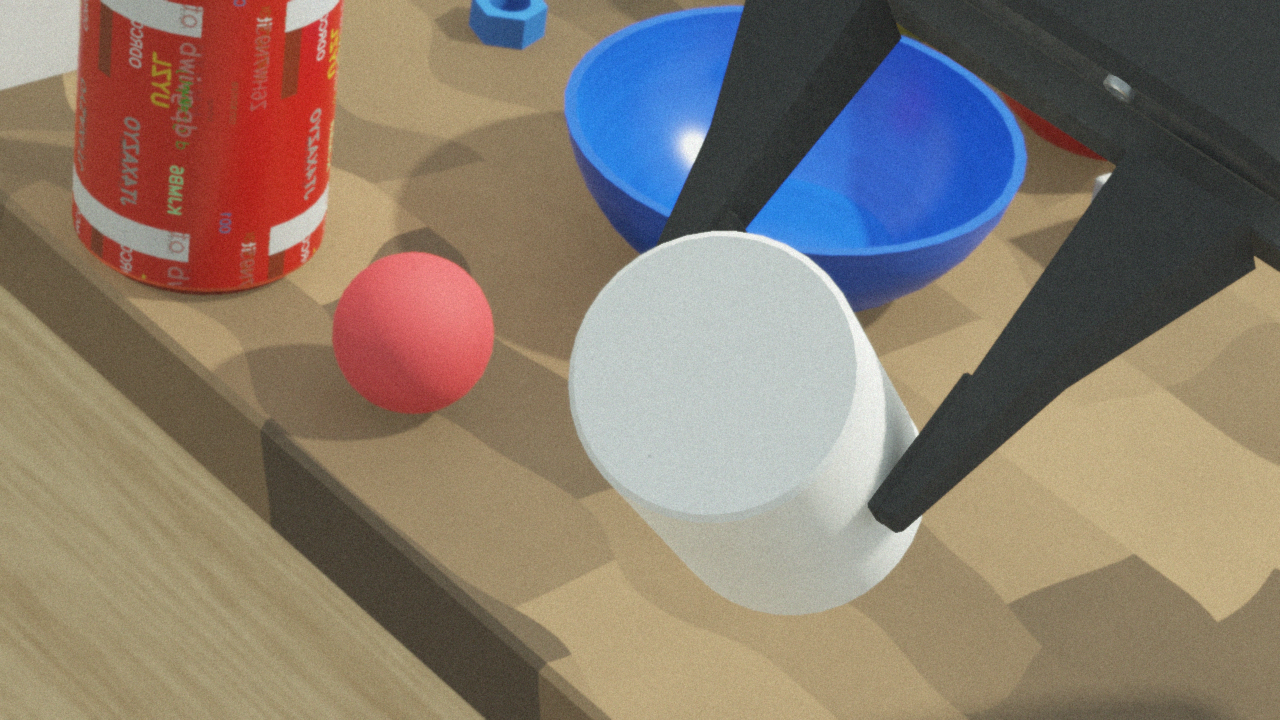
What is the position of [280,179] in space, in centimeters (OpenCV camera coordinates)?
(-9.1, -4.6, 93.3)

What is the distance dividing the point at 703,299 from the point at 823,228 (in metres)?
0.490

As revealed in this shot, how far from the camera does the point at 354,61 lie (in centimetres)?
105.3

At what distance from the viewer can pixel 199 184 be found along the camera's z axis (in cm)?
92.5

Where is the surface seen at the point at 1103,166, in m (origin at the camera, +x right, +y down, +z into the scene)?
(0.132, -0.055, 1.055)

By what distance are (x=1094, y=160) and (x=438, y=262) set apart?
238 mm

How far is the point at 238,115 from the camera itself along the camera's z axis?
915 mm

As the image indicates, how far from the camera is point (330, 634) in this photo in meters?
2.032

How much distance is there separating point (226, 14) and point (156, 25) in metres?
0.018

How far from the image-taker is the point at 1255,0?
1.725ft

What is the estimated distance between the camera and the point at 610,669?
2.779 feet

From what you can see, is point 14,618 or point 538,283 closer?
point 538,283

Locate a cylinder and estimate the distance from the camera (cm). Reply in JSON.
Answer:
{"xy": [743, 419], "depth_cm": 50.9}

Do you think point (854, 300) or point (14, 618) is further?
point (14, 618)

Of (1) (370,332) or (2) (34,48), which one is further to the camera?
(2) (34,48)

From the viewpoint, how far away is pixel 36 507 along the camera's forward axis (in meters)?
2.092

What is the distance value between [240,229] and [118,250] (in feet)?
0.109

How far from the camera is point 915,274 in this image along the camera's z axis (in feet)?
3.089
